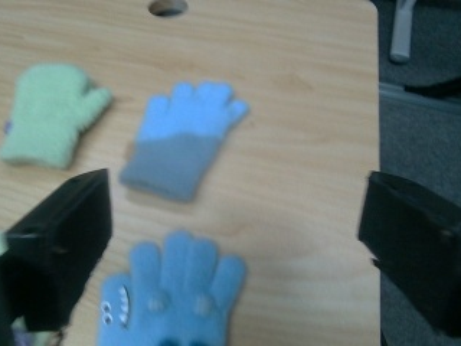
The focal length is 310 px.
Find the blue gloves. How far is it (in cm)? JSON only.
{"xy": [177, 296], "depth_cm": 19.2}
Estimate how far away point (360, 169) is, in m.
0.25
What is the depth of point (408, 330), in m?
0.73
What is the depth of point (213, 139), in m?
0.25
